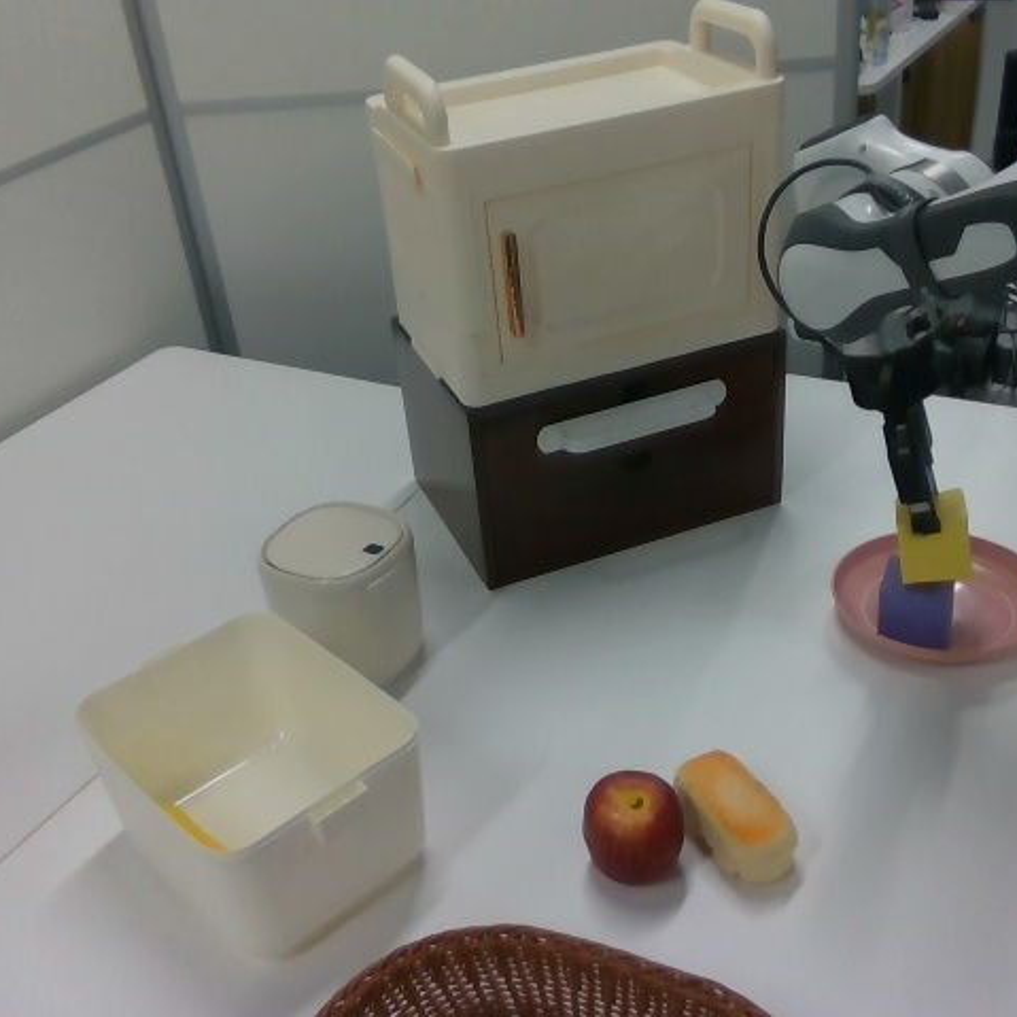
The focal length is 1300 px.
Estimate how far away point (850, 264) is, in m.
0.895
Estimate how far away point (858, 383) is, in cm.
109.1
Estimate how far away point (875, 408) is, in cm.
109.1
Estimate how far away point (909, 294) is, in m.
0.869
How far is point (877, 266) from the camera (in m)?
0.877
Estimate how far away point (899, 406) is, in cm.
108.0
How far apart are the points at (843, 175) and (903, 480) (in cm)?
25.9
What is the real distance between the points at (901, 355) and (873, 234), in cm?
21.8
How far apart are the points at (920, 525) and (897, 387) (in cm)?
13.1
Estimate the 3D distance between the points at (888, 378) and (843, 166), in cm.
18.1
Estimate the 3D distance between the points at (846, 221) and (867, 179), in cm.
10.9
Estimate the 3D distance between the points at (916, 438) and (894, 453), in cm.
3.3
